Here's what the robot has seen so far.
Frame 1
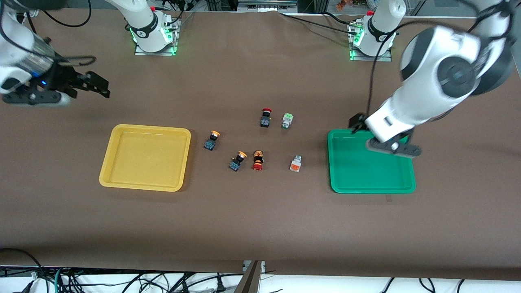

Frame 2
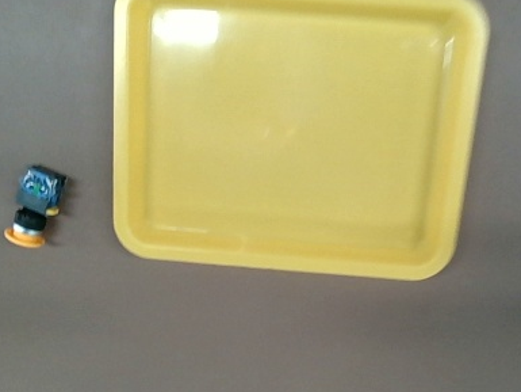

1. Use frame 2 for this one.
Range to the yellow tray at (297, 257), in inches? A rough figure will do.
Roughly 20 inches.
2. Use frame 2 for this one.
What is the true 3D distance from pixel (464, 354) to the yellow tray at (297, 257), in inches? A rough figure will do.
The distance is about 8 inches.
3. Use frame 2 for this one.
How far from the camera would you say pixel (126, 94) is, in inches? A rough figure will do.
It's about 19 inches away.
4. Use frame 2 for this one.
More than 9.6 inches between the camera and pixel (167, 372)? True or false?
True
